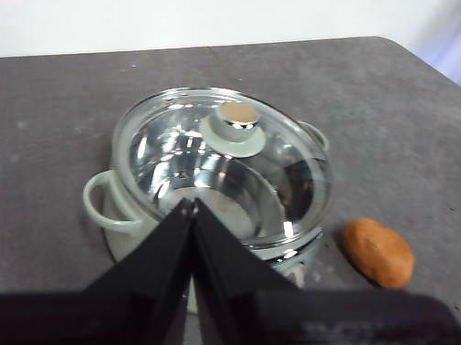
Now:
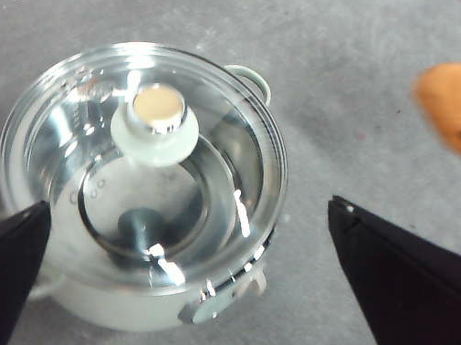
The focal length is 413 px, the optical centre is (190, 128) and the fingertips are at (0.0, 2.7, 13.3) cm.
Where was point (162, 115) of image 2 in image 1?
[240, 120]
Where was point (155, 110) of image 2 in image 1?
[236, 116]
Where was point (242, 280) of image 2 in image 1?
[285, 266]
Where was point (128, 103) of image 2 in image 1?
[217, 110]
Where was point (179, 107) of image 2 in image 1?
[253, 117]
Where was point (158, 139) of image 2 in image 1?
[233, 138]
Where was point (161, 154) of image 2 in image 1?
[233, 149]
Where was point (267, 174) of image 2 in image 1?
[316, 197]
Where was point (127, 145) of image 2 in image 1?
[209, 139]
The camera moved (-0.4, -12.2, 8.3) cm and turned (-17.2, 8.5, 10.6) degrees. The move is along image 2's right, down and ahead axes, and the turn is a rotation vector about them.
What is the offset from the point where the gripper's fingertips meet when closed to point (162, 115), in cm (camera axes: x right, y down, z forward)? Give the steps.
In image 1: (240, 120)
Lens distortion: small
Without the rotation = (240, 120) rotated by (17.2, -8.5, -10.6) degrees = (165, -12)
Shift in y = -12 - 115 = -127 px
Pixels from centre = -12 - 128 = -140 px
Depth = (focal length * move down - pixels from centre * move ahead) / shift = (413 * (-12.2) - (-140) * 8.3) / (-127) = (-5038.6 - (-1162)) / (-127) = -3876.6 / (-127) = 30.5 cm
Right of the camera = (x - centre x) * depth / focal length = (162 - 190) * 30.5 / 413 = -2.1 cm
Down from the camera = (y - centre y) * depth / focal length = (115 - 128) * 30.5 / 413 = -1.0 cm
From the fingertips = (right, down, depth) - fingertips = (-2.1, -1.0, 30.5) - (0.0, 2.7, 13.3) = (-2.1, -3.7, 17.2) cm
Would closing now pinch that exact spot? no
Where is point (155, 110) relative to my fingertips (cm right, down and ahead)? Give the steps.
In image 1: (236, 116)
Lens distortion: small
Without the rotation = (236, 116) rotated by (17.2, -8.5, -10.6) degrees = (160, -15)
Shift in y = -15 - 110 = -125 px
Pixels from centre = -15 - 128 = -143 px
Depth = (focal length * move down - pixels from centre * move ahead) / shift = (413 * (-12.2) - (-143) * 8.3) / (-125) = (-5038.6 - (-1186.9)) / (-125) = -3851.7 / (-125) = 30.8 cm
Right of the camera = (x - centre x) * depth / focal length = (155 - 190) * 30.8 / 413 = -2.6 cm
Down from the camera = (y - centre y) * depth / focal length = (110 - 128) * 30.8 / 413 = -1.3 cm
From the fingertips = (right, down, depth) - fingertips = (-2.6, -1.3, 30.8) - (0.0, 2.7, 13.3) = (-2.6, -4.0, 17.5) cm
Would closing now pinch that exact spot? no
